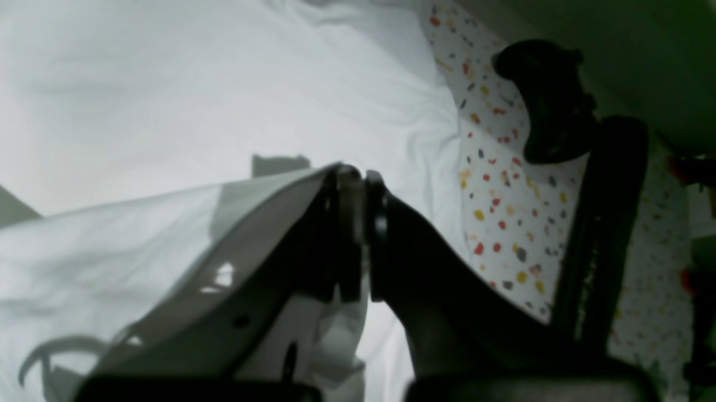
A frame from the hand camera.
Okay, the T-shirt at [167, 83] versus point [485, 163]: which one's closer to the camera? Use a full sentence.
In this photo, of the T-shirt at [167, 83] and point [485, 163], the one closer to the camera is the T-shirt at [167, 83].

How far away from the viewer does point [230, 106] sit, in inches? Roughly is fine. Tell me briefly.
Point [230, 106] is at a depth of 9 in.

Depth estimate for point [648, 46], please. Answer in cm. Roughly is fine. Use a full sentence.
Relative to the camera, point [648, 46] sits at a depth of 38 cm.

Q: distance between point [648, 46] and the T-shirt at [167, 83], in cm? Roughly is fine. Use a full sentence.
The 3D distance between point [648, 46] and the T-shirt at [167, 83] comes to 54 cm.

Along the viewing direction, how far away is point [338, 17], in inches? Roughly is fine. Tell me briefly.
From the lens, point [338, 17] is about 11 in away.

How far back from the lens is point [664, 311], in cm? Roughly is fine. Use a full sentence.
Seen from the camera, point [664, 311] lies at a depth of 37 cm.

